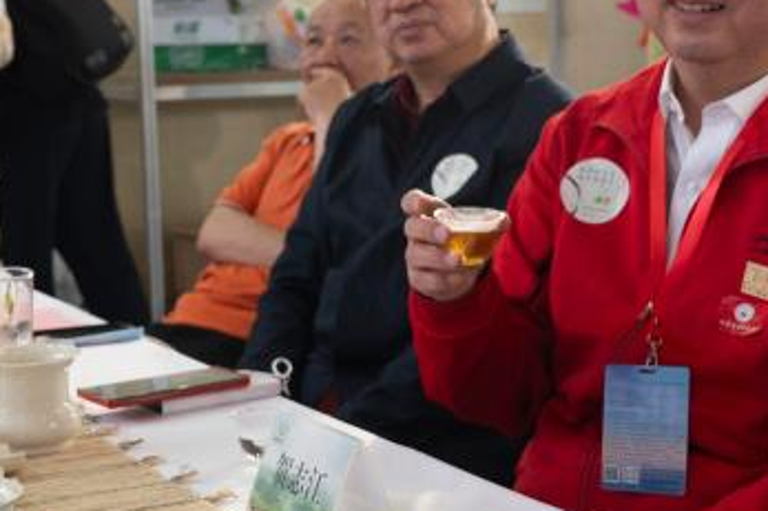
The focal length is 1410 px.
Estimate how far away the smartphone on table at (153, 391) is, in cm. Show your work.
Opposite edges: (87, 401), (248, 374)
Physical span ≈ 22.8 cm
Span in the image = sqrt((248 - 87)^2 + (401 - 374)^2) = 163 px
Depth = focal length * physical span / span in the image = 1410 * 22.8 / 163 = 197.2 cm
